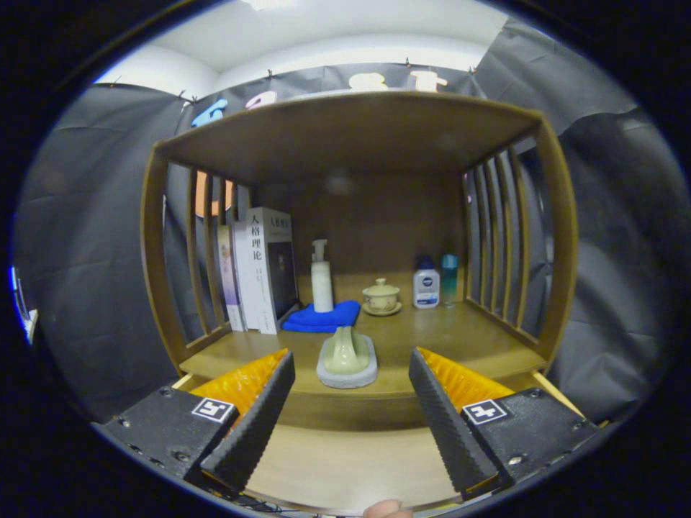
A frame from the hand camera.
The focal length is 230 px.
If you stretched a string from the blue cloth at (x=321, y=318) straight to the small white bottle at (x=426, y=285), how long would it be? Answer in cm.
25 cm
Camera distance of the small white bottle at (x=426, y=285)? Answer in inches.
20 in
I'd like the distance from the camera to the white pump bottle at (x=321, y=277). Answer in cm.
52 cm
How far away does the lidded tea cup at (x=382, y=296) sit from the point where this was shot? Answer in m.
0.47 m
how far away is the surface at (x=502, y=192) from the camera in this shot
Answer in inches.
12 in
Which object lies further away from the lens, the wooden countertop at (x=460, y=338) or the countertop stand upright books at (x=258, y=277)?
the countertop stand upright books
